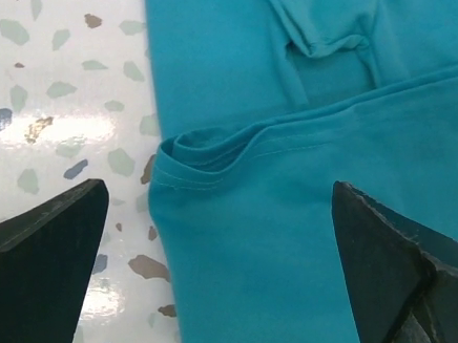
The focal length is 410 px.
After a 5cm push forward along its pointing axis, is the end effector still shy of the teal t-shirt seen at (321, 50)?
Yes.
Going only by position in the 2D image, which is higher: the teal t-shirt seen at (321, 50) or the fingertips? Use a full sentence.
The teal t-shirt seen at (321, 50) is higher in the 2D image.
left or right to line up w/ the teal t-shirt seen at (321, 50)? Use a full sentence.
The teal t-shirt seen at (321, 50) lies to the gripper's right.
